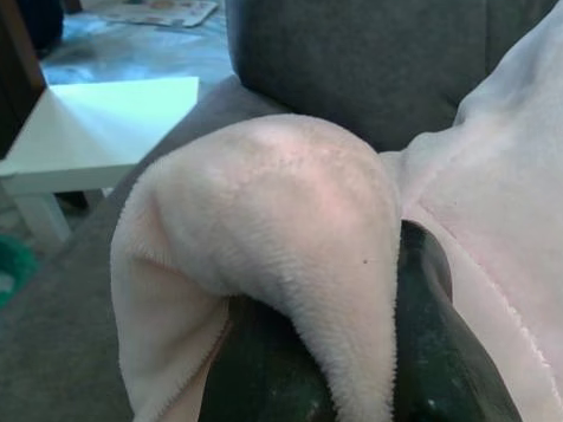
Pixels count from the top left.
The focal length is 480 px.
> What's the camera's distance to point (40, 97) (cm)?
106.0 cm.
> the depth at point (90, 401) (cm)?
27.0 cm.
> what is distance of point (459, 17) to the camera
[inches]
18.5 in.
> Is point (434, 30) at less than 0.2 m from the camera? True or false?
False.
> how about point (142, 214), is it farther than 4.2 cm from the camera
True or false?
True.
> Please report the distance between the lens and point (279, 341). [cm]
5.8 cm.
